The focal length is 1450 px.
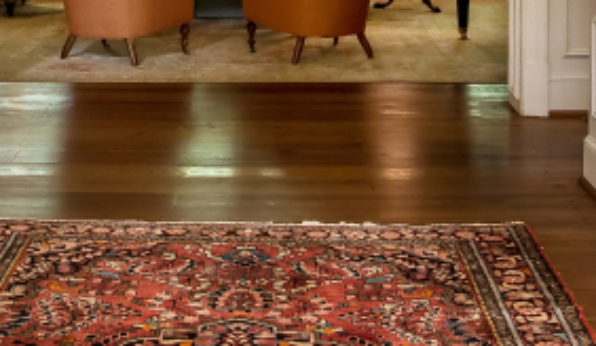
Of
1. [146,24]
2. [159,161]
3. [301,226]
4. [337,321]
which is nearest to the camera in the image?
[337,321]

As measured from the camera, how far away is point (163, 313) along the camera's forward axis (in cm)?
408

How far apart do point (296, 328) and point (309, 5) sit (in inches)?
202

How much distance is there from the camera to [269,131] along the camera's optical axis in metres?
6.81

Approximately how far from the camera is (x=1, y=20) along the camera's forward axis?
36.5ft

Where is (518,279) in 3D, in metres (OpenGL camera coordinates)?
(0.66, -0.32, -4.44)

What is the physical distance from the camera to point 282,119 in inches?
281

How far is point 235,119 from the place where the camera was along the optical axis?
7.13 meters

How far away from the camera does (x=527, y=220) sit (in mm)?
5194

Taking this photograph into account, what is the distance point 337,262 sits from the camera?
4.61 meters

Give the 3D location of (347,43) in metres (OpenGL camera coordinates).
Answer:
(0.34, 0.89, -9.92)

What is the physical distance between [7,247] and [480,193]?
1.89m

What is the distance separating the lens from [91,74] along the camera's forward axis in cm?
844

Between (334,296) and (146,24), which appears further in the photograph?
(146,24)

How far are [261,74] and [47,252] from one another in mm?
3996

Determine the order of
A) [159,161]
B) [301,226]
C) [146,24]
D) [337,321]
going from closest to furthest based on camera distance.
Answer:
[337,321]
[301,226]
[159,161]
[146,24]

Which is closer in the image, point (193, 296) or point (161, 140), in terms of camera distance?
point (193, 296)

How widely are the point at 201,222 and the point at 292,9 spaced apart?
13.4ft

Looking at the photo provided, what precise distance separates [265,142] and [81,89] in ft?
5.86

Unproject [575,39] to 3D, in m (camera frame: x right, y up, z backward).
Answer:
(1.39, 0.67, -7.35)

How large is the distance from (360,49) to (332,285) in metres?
5.37

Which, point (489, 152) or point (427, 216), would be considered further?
point (489, 152)

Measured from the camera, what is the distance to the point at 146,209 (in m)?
5.27
